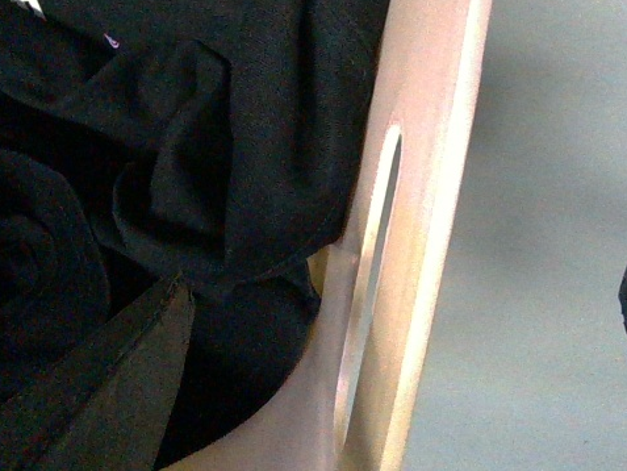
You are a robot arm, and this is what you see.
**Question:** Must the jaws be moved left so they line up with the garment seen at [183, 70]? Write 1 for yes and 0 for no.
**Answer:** 1

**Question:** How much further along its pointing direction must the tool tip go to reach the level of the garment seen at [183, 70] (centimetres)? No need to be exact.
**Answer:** Roughly 12 cm ahead of the tips.

